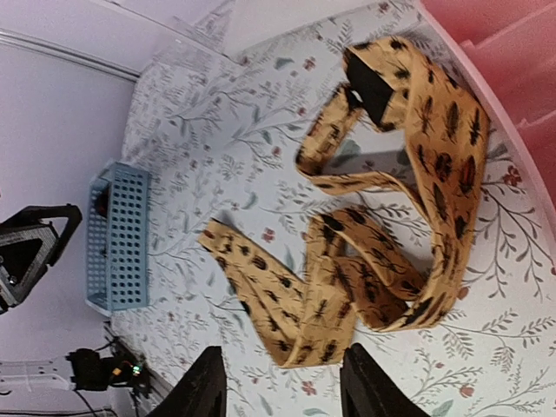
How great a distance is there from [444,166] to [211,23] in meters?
0.512

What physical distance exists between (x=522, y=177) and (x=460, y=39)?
119mm

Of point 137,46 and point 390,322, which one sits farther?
point 137,46

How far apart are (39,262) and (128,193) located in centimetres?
33.7

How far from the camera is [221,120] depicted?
0.411m

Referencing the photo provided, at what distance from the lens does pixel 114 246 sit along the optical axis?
0.470 m

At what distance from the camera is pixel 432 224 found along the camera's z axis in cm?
16.0

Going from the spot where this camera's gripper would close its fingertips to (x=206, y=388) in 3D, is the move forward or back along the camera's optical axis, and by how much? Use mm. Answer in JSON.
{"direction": "back", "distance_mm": 23}

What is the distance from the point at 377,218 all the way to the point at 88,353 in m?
0.616

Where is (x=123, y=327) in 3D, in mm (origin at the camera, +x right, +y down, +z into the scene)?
(-368, 285, 595)

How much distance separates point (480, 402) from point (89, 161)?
0.908m

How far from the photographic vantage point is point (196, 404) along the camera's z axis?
6.2cm

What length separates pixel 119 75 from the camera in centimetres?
74.2

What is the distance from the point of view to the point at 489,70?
15.4 cm

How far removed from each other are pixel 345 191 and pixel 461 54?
0.515 ft

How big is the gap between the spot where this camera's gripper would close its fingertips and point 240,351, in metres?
0.272

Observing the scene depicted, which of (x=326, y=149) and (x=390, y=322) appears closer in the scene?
(x=390, y=322)

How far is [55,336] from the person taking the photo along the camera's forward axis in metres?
0.587

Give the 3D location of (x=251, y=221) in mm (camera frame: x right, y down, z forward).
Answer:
(-33, 17, 343)

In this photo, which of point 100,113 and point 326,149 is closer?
point 326,149

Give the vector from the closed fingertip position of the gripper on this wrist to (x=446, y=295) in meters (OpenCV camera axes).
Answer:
(0.106, 0.005, 0.071)

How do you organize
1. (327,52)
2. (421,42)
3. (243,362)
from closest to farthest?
(421,42) → (327,52) → (243,362)

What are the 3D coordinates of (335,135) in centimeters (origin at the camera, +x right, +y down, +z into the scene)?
(5.2, -6.6, 26.5)

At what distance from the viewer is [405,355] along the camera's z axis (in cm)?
20.6

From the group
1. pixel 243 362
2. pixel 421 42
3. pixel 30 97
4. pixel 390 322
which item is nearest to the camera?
pixel 390 322

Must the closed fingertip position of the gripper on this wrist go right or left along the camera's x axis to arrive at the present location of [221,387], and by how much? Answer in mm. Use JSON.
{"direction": "left", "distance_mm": 21}

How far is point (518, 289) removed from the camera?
0.157 metres
